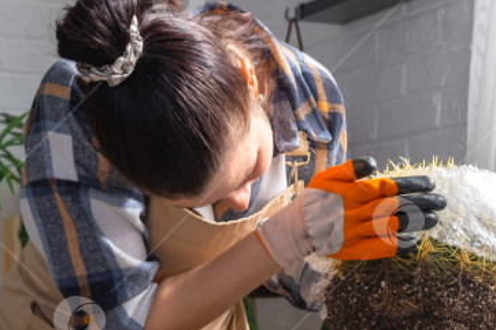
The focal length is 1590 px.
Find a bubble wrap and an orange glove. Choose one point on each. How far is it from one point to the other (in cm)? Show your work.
Bubble wrap: at (493, 226), depth ≈ 169.6 cm
Orange glove: at (352, 215), depth ≈ 178.5 cm
Offset in the image plane ≈ 14.0 cm
Depth offset = 178.5 − 169.6 = 8.9 cm
Distance = √(offset in the image plane² + depth offset²) = √(14.0² + 8.9²) = 16.6 cm
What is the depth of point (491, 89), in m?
2.801
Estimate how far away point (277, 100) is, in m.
2.235
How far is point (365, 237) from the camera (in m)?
1.744
